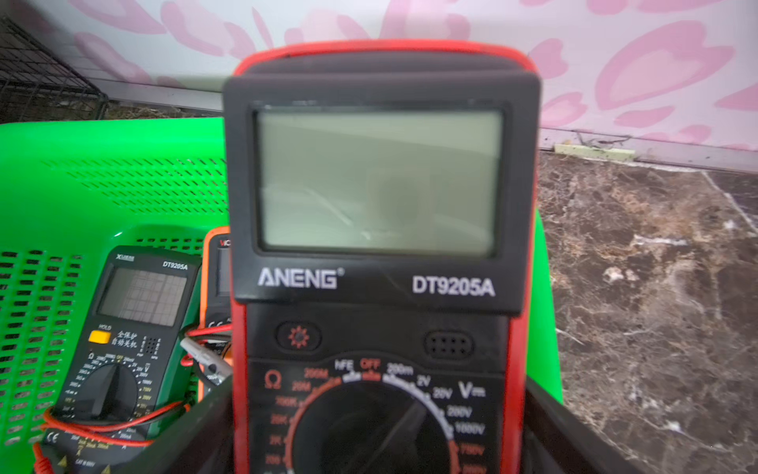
<question>Estimate the sideways and vertical offset of the red ANENG multimeter seen at (382, 184) from the gripper's line of sight.
A. 0 in to the right and 3 in down
B. 0 in to the right and 3 in up</question>
<answer>B.</answer>
